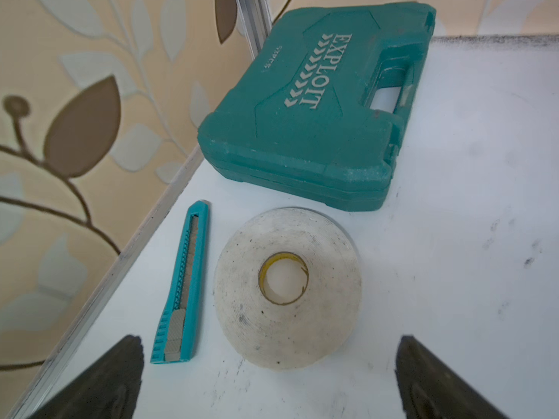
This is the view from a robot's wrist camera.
- 3D dist the tape roll @ x=285, y=288 to the green tool case @ x=308, y=108: 15.4 cm
- line length the teal utility knife @ x=181, y=282 to point x=107, y=382: 15.7 cm
- camera depth of the green tool case @ x=308, y=108: 23.9 cm
- dist point x=323, y=289 to point x=296, y=123: 13.6 cm
- camera depth of the teal utility knife @ x=181, y=282: 22.6 cm
- nearer the camera, point x=150, y=24 or the tape roll @ x=285, y=288: the tape roll @ x=285, y=288
